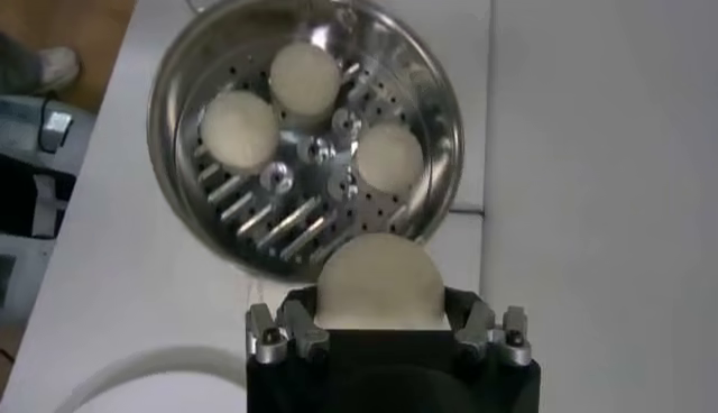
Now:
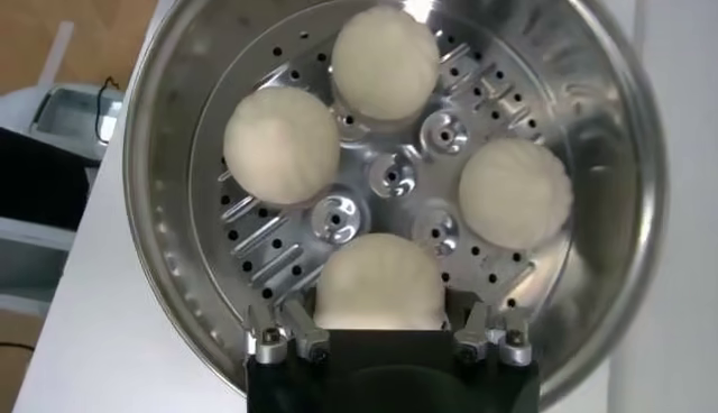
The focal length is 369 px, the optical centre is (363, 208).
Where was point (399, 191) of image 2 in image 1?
[318, 159]
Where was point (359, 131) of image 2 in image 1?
[291, 122]
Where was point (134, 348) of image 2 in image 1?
[120, 298]
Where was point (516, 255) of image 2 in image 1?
[395, 197]
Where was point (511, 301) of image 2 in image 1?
[392, 225]
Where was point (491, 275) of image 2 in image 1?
[380, 211]
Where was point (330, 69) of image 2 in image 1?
[269, 81]
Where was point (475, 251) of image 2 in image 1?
[368, 197]
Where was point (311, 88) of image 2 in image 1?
[257, 93]
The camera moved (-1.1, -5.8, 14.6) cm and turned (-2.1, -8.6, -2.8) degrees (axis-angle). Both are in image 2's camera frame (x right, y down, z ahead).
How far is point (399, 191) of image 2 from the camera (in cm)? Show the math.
In image 1: (318, 159)
Lens distortion: small
Without the rotation = (318, 159) rotated by (2.1, 8.6, 2.8) degrees = (376, 145)
Disparity in y = 145 - 191 = -46 px
Pixels from centre = 145 - 208 = -63 px
Depth = (focal length * move down - pixels from centre * move ahead) / disparity = (369 * (-5.8) - (-63) * 14.6) / (-46) = (-2140.2 - (-919.8)) / (-46) = -1220.4 / (-46) = 26.5 cm
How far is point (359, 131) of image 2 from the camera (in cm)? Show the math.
In image 1: (291, 122)
Lens distortion: small
Without the rotation = (291, 122) rotated by (2.1, 8.6, 2.8) degrees = (351, 107)
Disparity in y = 107 - 131 = -24 px
Pixels from centre = 107 - 208 = -101 px
Depth = (focal length * move down - pixels from centre * move ahead) / disparity = (369 * (-5.8) - (-101) * 14.6) / (-24) = (-2140.2 - (-1474.6)) / (-24) = -665.6 / (-24) = 27.7 cm
